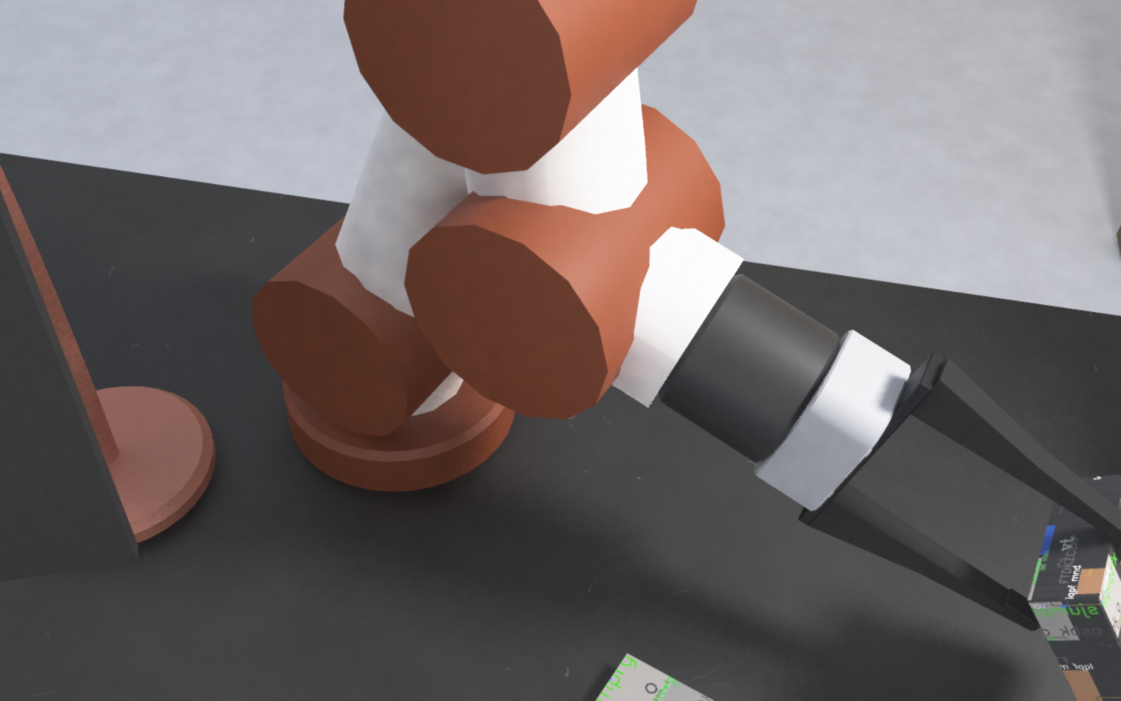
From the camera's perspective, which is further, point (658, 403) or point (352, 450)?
point (658, 403)

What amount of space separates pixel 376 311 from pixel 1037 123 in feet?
5.841

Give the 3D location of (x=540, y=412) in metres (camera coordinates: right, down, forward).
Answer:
(-0.009, 0.028, 0.562)

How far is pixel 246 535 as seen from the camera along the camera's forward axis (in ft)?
2.262

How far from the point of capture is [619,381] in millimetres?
553

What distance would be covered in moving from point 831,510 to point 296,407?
315 millimetres

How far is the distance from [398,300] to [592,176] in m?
0.157

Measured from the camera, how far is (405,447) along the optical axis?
69.2 centimetres

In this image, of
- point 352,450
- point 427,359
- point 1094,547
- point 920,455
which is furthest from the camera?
point 920,455

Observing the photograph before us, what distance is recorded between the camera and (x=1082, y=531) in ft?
1.752

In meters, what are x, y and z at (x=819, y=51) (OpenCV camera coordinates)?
(0.481, -0.556, 2.264)

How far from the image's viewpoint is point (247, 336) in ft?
2.635

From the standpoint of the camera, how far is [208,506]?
2.308 ft

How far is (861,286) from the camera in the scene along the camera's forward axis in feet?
2.780

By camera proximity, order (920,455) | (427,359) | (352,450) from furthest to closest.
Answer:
(920,455)
(352,450)
(427,359)

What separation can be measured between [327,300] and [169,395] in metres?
0.173

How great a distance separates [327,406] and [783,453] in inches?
10.84

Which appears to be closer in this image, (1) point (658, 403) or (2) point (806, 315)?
(2) point (806, 315)

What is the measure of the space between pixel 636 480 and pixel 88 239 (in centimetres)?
44.0

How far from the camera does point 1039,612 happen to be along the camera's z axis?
1.697ft

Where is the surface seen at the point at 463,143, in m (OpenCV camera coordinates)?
(-0.040, -0.085, 0.500)

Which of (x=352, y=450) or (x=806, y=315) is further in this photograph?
(x=352, y=450)

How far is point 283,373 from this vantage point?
0.696 metres
